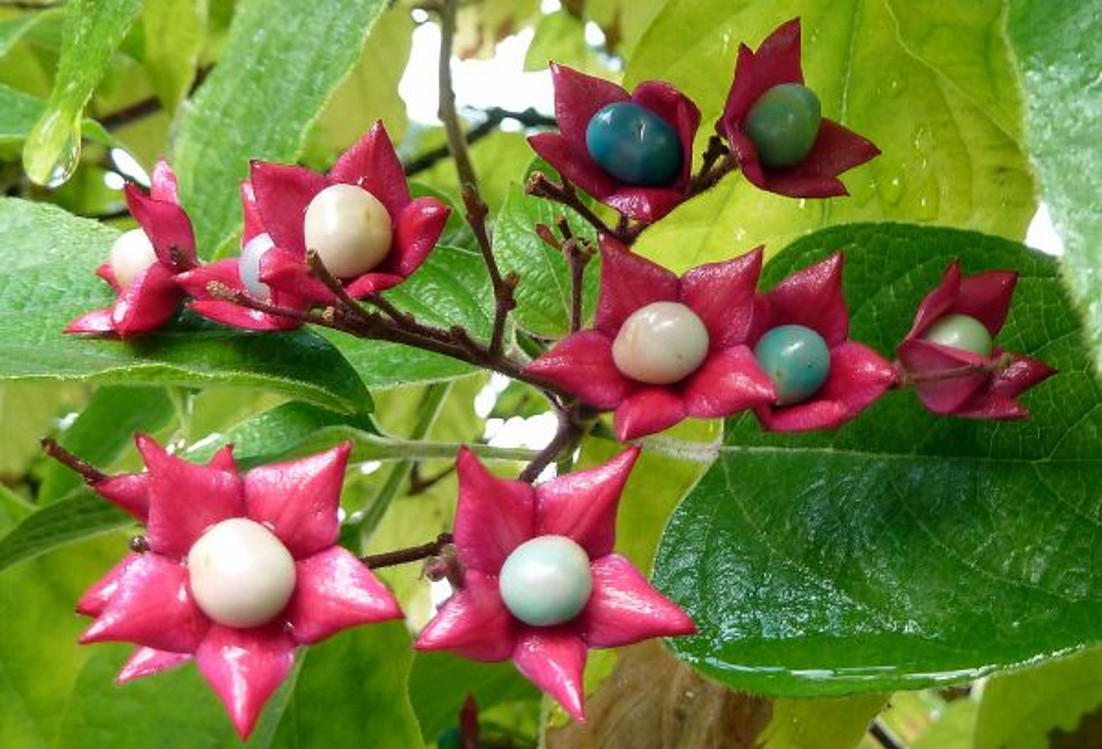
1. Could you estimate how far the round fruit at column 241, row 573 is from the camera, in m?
0.144 metres.
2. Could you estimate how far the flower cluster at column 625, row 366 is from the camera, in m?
0.152 metres.
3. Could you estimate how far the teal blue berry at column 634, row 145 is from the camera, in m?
0.157 metres.
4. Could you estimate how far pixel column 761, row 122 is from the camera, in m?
0.160 metres.
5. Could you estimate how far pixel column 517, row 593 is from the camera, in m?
0.144 metres.
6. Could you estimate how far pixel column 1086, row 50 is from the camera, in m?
0.132 metres.
